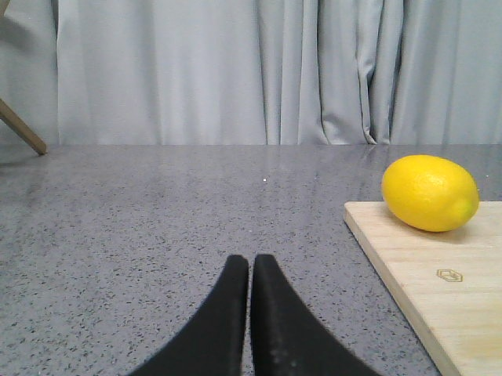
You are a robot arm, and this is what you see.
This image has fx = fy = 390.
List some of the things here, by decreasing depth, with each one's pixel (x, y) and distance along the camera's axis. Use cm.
gray curtain: [81, 71]; 65.7 cm
yellow lemon: [430, 193]; 31.2 cm
wooden cutting board: [448, 286]; 26.3 cm

